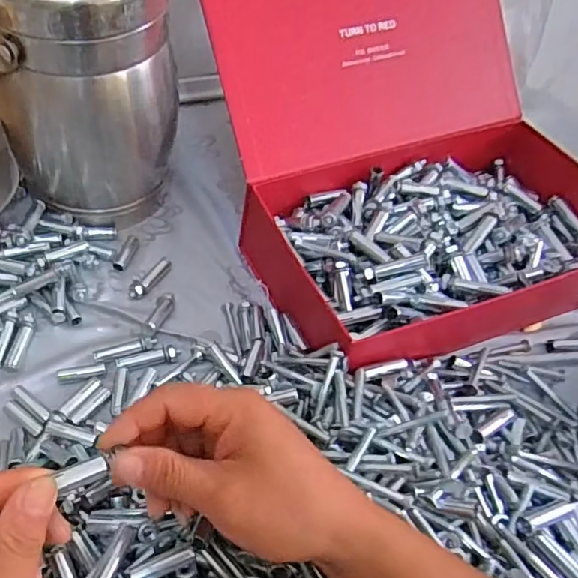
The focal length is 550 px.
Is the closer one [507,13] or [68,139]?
[68,139]

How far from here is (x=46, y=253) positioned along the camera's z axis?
47.0 cm

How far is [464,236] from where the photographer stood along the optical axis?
52.1 centimetres

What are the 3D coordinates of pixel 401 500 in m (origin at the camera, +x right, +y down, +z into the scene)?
(0.066, 0.132, 0.348)

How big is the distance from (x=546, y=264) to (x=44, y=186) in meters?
0.445

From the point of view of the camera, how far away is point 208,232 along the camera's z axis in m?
0.553

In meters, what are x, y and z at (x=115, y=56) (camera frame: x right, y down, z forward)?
(-0.141, -0.183, 0.437)

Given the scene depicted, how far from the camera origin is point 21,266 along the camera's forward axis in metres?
0.462

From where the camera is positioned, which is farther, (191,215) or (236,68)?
(191,215)

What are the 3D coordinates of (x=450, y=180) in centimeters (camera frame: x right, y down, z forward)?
(14.5, -9.9, 57.6)

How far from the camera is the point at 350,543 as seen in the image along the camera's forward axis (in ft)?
0.873

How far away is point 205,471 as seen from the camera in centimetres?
26.3

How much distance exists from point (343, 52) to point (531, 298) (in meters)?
0.275

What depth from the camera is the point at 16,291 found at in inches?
17.54

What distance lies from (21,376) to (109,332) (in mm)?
83

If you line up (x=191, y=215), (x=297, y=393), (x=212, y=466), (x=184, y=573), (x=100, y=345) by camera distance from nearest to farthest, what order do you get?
(x=212, y=466) < (x=184, y=573) < (x=297, y=393) < (x=100, y=345) < (x=191, y=215)

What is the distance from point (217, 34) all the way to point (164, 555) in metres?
0.412

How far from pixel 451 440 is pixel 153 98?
1.198ft

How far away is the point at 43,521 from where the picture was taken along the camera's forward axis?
23.6 centimetres

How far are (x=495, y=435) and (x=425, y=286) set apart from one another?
4.95 inches

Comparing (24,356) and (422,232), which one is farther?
(422,232)

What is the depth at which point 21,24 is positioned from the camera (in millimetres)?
396

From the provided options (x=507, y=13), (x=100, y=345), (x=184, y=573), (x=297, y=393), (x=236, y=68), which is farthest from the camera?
(x=507, y=13)
